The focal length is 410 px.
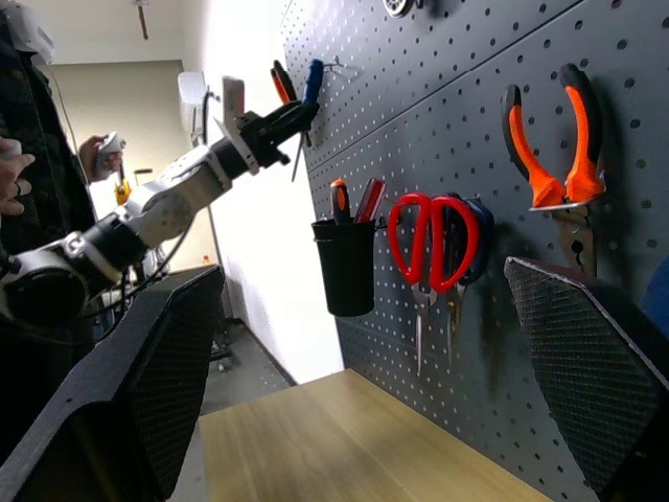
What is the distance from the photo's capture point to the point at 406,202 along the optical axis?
1.175 ft

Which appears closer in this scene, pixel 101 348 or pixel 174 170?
pixel 101 348

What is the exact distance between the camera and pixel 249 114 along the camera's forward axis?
16.80 inches

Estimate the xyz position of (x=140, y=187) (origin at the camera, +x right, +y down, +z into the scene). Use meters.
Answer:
(-0.193, -0.064, 0.418)

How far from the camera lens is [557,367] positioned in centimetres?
8.2

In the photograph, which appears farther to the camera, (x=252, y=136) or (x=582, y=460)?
(x=252, y=136)

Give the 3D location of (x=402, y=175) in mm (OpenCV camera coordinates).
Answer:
(85, -88, 477)

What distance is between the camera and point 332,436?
57.3 centimetres

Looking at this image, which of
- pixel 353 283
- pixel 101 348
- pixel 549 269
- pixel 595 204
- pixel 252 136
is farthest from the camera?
pixel 353 283

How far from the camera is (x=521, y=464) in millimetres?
390

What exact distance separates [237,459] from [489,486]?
33.8cm

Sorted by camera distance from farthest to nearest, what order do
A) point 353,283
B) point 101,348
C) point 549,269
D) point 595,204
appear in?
point 353,283 → point 595,204 → point 549,269 → point 101,348

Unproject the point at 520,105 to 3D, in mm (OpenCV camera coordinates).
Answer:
(128, -98, 275)

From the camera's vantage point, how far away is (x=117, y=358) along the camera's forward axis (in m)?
0.062

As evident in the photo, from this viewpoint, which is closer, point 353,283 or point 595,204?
point 595,204

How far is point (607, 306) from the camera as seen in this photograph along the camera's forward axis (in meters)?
0.069

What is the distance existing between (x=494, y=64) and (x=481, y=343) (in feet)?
0.830

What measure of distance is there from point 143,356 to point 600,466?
7.9 cm

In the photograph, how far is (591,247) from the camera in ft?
0.826

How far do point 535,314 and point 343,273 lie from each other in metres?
0.424

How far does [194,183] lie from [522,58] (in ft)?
1.026

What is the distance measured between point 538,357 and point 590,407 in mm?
18

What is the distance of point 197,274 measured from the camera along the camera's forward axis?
0.293 ft
